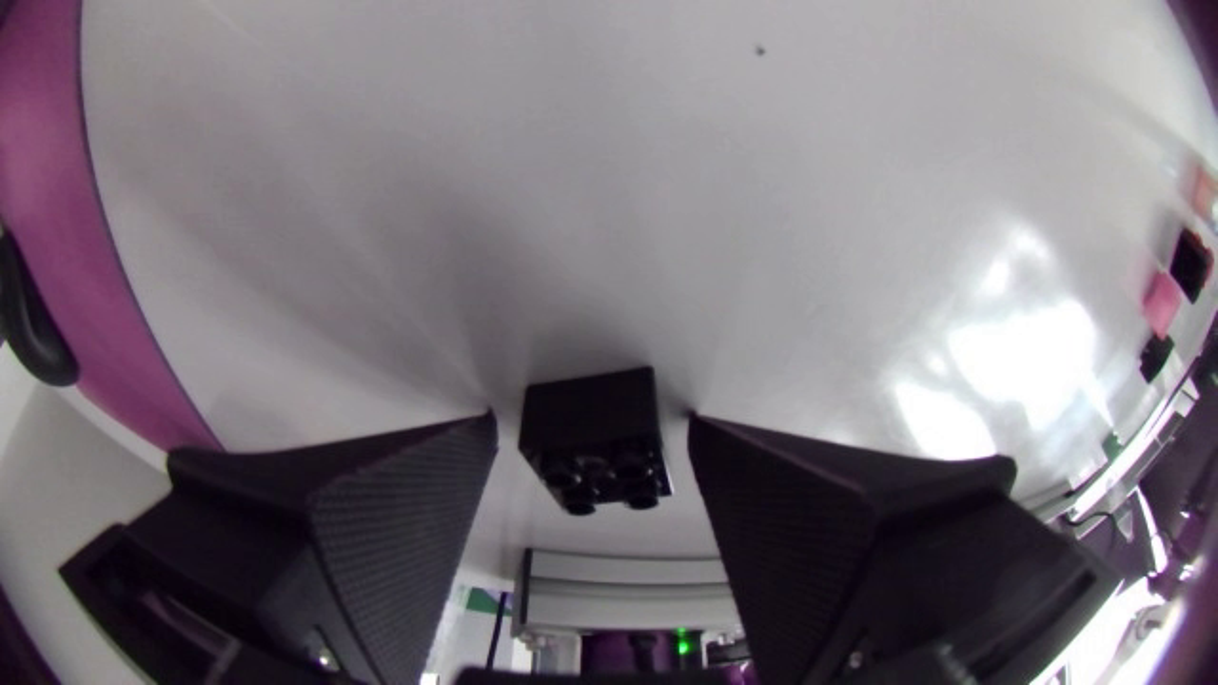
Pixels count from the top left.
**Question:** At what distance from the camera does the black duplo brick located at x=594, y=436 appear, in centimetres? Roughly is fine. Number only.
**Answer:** 9

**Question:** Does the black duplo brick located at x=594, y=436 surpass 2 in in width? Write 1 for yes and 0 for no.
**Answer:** 0

